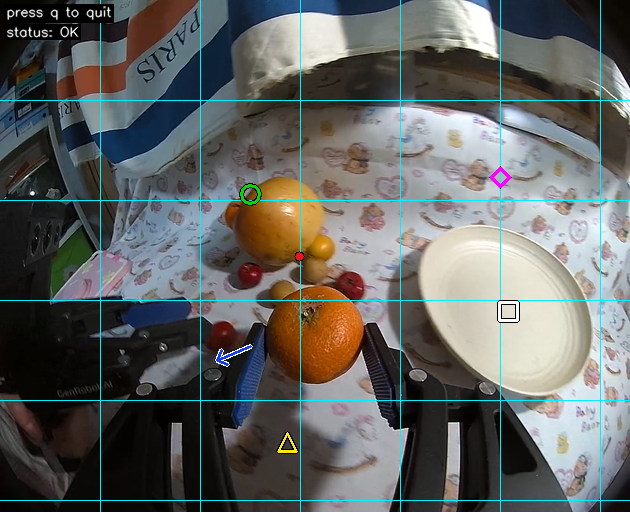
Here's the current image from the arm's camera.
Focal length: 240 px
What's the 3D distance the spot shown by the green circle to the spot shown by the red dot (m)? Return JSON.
{"answer_m": 0.074}

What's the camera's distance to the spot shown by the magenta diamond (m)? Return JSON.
{"answer_m": 0.187}

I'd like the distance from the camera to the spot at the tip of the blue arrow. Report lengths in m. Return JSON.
{"answer_m": 0.176}

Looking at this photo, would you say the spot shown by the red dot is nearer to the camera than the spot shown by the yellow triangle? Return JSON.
{"answer": false}

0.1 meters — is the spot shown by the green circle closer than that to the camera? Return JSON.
{"answer": false}

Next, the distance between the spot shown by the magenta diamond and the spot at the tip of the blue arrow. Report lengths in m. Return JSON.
{"answer_m": 0.324}

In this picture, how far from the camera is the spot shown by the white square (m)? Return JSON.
{"answer_m": 0.163}

